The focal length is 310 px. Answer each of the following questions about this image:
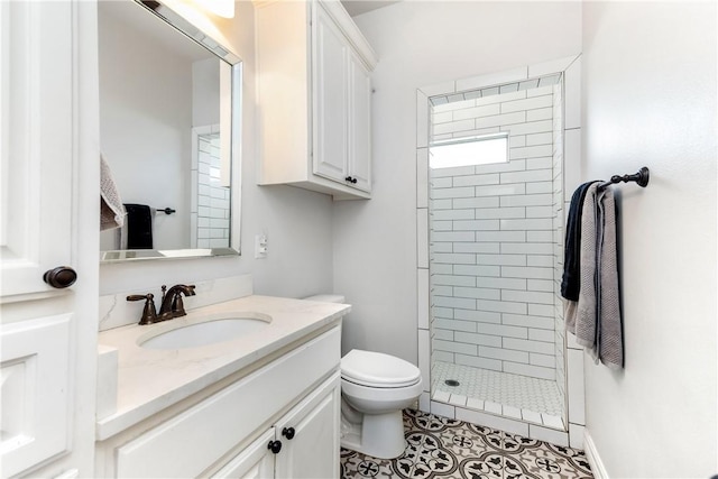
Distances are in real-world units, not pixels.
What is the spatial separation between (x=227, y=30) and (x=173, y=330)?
4.14 feet

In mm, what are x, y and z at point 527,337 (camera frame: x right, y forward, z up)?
(1327, 2471, -767)

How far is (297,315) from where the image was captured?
1099mm

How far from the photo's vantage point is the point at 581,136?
1.67 metres

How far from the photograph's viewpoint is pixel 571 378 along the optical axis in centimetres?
168

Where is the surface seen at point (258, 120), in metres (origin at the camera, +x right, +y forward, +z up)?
(-0.49, 1.54, 0.58)

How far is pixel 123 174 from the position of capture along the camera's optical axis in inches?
40.9

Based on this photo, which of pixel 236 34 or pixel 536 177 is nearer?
pixel 236 34

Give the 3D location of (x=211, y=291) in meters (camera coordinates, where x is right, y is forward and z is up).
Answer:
(-0.62, 1.32, -0.22)

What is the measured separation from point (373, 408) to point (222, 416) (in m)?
0.99

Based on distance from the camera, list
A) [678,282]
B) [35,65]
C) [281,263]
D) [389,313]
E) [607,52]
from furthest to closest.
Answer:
[389,313]
[281,263]
[607,52]
[678,282]
[35,65]

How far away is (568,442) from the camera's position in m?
1.68

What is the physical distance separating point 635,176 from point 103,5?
5.70 ft

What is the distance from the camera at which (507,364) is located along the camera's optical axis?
8.35ft

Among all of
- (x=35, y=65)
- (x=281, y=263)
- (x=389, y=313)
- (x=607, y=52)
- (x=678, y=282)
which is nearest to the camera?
(x=35, y=65)

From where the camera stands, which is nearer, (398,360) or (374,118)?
(398,360)

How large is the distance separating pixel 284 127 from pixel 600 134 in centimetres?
140

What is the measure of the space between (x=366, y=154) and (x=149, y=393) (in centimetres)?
171

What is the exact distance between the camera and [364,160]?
6.51 feet

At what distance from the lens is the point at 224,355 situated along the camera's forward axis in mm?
746

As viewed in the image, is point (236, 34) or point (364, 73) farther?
point (364, 73)

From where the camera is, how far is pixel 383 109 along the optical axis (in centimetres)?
212

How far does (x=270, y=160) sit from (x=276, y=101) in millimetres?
279
